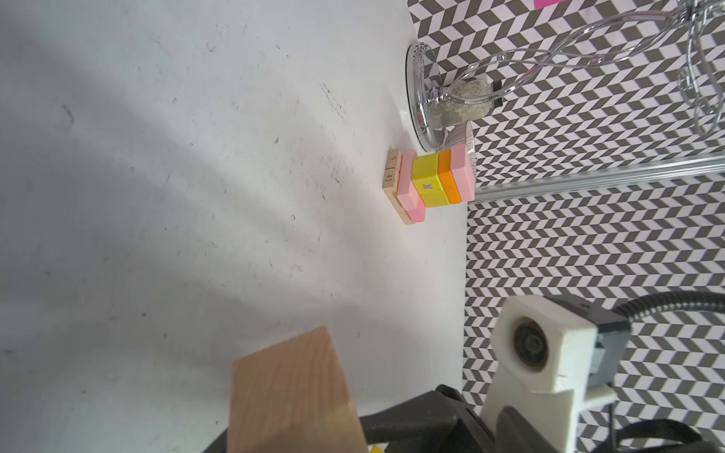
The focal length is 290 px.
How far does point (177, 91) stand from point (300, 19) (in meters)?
0.133

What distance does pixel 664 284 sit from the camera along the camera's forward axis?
0.600 metres

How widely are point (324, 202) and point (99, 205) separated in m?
0.144

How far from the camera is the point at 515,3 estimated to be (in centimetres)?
47.9

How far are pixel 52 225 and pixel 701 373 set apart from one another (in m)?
0.869

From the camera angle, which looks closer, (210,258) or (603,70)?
(210,258)

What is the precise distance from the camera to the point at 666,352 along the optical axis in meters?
0.527

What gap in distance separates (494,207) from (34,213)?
0.921m

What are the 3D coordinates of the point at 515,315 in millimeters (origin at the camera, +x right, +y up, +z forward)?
(70, -39, 129)

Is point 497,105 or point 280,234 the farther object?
point 497,105

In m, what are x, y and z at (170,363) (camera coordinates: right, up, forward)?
(-0.084, -0.057, 0.127)

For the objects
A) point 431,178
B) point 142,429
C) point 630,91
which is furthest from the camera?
point 630,91

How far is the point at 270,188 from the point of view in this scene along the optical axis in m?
0.192

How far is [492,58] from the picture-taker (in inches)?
21.90

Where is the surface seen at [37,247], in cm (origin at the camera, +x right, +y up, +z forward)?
(-10.5, -0.7, 10.0)

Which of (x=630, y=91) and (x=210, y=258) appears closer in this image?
(x=210, y=258)

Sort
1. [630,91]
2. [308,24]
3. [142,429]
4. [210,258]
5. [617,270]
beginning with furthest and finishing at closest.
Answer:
[617,270] > [630,91] > [308,24] > [210,258] > [142,429]

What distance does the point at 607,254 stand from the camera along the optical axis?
0.676 metres

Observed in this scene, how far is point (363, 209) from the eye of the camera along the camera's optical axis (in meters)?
0.300

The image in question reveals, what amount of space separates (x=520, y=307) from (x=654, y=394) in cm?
67.1

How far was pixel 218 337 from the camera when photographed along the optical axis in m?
0.148

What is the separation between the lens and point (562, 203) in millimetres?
784

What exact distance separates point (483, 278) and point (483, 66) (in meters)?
0.477
